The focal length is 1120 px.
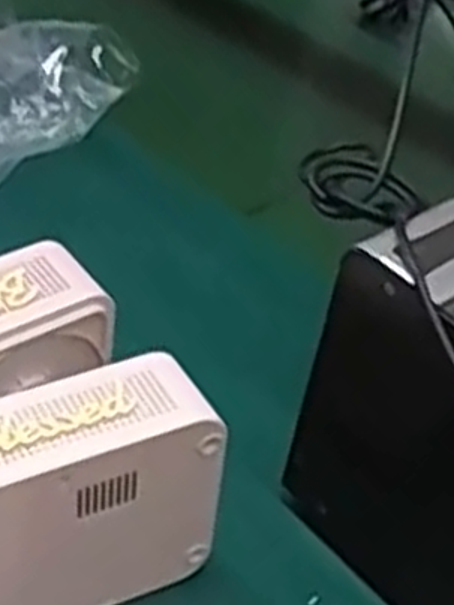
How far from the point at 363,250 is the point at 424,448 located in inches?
5.33

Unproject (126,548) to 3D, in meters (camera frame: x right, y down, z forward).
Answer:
(-0.039, 0.097, 0.436)

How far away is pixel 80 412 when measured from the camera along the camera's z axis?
0.402 metres

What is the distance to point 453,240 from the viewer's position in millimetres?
421

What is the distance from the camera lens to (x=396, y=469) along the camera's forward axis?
51.9cm

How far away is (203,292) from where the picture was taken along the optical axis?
1062 millimetres

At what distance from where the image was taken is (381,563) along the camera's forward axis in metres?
0.553

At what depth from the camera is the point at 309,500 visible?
1.660 ft

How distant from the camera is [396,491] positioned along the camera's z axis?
529mm

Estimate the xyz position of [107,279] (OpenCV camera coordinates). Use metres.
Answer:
(-0.110, -0.021, 1.029)

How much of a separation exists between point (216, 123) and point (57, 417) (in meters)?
0.616

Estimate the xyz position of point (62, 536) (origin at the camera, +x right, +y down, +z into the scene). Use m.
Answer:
(-0.061, 0.087, 0.410)

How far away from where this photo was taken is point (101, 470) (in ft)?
1.300

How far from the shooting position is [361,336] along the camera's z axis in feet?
1.489

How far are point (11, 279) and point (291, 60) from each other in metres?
0.726

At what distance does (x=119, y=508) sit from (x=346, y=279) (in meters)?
0.121

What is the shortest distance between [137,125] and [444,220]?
1.674 ft
